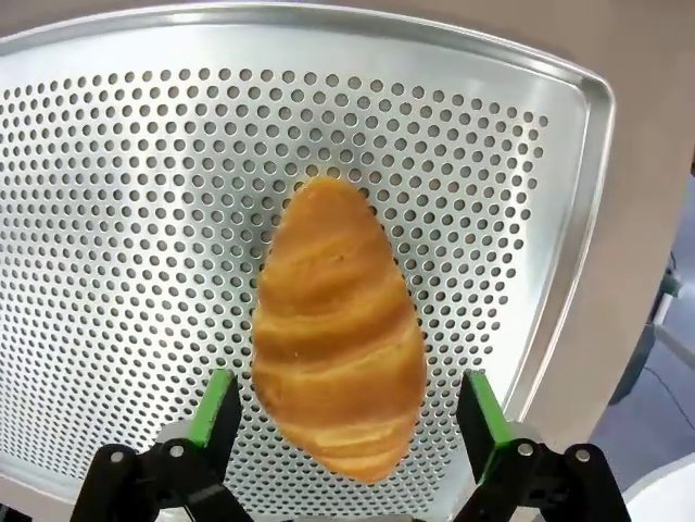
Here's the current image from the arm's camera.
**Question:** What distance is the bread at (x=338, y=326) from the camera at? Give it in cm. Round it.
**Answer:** 13 centimeters

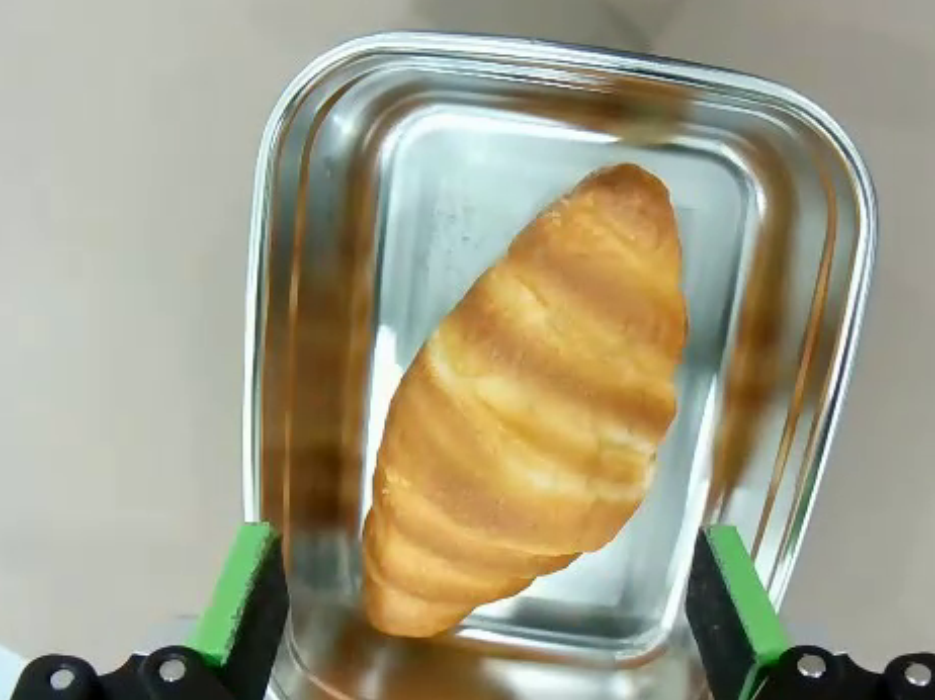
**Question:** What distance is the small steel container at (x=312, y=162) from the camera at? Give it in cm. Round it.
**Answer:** 16 centimeters

